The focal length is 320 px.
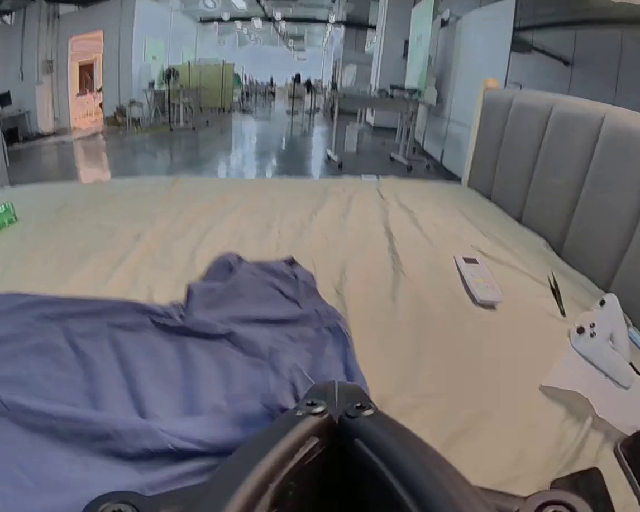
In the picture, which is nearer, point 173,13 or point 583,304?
point 583,304

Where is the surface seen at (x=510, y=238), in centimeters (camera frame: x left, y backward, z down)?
(-42.6, -62.5, -3.8)

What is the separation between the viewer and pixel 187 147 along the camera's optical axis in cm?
370.7

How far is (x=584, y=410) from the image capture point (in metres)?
0.249

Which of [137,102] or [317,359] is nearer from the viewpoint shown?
[317,359]

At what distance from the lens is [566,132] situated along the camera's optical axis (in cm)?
52.0

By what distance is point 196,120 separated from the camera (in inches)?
209.01

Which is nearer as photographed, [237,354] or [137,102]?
[237,354]

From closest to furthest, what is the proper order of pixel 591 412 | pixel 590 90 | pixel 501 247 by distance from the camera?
1. pixel 591 412
2. pixel 501 247
3. pixel 590 90

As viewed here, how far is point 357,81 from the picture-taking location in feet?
19.866

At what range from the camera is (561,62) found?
546.3 cm

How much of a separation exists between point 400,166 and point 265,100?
4142 mm

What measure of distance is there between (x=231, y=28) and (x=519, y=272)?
751.6cm

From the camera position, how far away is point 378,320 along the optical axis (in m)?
0.399

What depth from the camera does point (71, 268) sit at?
443 mm

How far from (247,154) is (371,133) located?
2442 mm

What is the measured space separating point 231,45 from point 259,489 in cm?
762.5

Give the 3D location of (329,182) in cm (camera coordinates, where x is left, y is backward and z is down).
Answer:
(-2.6, -90.2, -21.2)

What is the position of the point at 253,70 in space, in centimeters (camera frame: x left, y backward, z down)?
(147.9, -596.0, -394.7)

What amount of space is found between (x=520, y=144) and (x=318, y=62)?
6566mm

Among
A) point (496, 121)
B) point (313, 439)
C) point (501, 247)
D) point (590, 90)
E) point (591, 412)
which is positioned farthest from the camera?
point (590, 90)

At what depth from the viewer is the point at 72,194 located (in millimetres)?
755

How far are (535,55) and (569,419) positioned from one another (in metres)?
8.974
